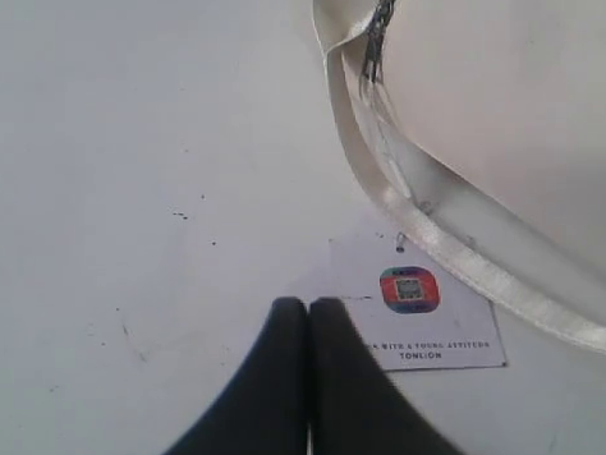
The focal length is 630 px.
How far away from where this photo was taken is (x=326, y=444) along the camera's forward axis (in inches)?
2.97

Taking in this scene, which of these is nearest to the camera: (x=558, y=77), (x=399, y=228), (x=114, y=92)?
(x=558, y=77)

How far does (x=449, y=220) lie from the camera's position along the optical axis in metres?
0.32

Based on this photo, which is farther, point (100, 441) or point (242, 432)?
point (100, 441)

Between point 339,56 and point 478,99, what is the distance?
0.09m

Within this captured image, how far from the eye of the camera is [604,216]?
0.24m

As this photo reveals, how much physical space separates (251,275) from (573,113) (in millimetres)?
157

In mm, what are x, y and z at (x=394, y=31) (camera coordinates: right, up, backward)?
(44, 93, -294)

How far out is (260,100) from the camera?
0.40m

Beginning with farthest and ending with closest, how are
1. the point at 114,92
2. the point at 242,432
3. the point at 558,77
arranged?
1. the point at 114,92
2. the point at 558,77
3. the point at 242,432

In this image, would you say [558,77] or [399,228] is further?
[399,228]

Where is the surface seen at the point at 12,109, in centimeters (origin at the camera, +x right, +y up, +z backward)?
(-18.9, 7.7, -40.6)

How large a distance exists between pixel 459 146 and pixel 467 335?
85mm

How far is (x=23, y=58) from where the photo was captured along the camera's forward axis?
447 mm

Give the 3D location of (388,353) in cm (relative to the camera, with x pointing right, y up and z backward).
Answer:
(3.6, -5.3, -27.0)

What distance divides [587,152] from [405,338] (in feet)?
0.34

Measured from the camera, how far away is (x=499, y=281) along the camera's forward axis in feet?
0.94

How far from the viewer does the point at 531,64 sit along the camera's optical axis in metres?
0.24

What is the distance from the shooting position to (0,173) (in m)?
0.36

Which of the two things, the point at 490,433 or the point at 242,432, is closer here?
the point at 242,432

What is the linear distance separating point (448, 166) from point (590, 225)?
0.08 metres

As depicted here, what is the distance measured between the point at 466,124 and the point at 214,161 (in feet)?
0.49

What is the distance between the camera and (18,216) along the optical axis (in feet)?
1.11
